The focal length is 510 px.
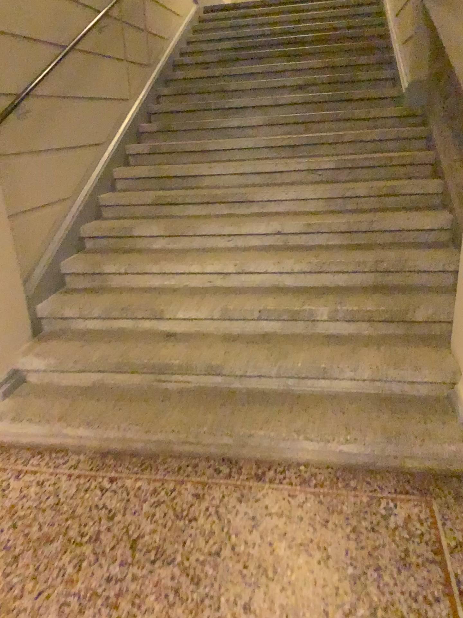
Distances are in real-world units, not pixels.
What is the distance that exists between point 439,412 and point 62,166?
8.56ft

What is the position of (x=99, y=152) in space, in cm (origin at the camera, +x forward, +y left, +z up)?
(376, 97, 110)

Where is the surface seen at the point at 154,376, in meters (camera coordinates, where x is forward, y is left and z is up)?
(2.54, 0.38, -0.37)

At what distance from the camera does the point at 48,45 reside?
122 inches

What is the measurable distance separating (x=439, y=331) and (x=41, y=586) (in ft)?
6.53

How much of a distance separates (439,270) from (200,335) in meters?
1.33

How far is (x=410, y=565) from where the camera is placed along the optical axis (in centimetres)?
165

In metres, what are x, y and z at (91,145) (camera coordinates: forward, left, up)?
(3.65, 0.99, 1.12)

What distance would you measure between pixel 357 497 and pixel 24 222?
87.5 inches

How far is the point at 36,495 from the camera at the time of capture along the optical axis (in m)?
2.08

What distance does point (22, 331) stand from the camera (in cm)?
280

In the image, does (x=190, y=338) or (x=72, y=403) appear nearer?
(x=72, y=403)

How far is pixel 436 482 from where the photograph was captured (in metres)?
2.01

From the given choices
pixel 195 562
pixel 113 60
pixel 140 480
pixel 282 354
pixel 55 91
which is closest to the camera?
pixel 195 562

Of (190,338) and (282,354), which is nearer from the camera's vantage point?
(282,354)

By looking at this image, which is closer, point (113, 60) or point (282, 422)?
point (282, 422)

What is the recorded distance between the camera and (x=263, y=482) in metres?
2.08

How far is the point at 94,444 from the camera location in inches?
88.5

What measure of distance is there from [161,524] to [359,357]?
1.13 metres

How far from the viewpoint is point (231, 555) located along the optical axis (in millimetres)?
1737

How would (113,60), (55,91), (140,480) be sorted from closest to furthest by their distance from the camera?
(140,480), (55,91), (113,60)

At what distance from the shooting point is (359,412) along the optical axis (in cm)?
221

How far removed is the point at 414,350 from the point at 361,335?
0.26 meters
